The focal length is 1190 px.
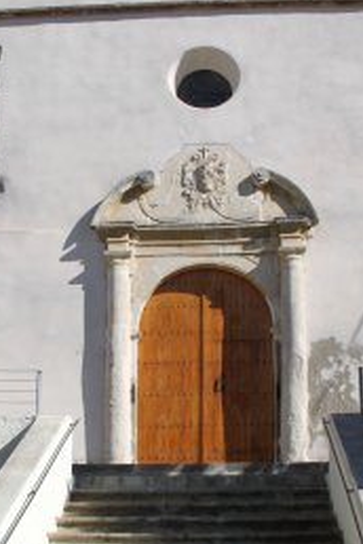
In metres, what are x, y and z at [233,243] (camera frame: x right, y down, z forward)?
(0.59, -0.33, 13.54)

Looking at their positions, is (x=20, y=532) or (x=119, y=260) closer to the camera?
(x=20, y=532)

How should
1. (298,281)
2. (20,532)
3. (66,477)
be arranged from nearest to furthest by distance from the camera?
1. (20,532)
2. (66,477)
3. (298,281)

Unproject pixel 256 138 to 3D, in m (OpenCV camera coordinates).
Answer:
(0.87, -1.56, 13.78)

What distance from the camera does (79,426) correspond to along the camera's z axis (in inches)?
516

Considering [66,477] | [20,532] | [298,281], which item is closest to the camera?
[20,532]

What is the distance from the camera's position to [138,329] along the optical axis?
1341cm

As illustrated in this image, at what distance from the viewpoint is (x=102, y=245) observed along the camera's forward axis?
44.4 feet

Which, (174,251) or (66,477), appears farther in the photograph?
(174,251)

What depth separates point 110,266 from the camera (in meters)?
13.4

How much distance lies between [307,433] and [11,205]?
427 cm

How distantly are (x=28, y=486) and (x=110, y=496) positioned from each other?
59.8 inches

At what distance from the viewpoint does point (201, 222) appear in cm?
1360

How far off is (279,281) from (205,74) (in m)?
2.83

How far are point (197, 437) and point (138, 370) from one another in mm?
987

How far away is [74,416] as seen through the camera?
1310cm

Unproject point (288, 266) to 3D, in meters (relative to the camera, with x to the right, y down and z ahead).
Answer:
(1.18, -0.06, 13.26)

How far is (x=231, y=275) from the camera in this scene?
13.7 metres

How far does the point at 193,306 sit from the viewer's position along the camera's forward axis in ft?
44.7

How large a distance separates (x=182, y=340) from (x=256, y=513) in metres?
3.48

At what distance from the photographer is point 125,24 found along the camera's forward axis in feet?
47.0

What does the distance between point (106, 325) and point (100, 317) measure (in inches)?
5.6

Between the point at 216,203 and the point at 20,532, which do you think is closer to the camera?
the point at 20,532
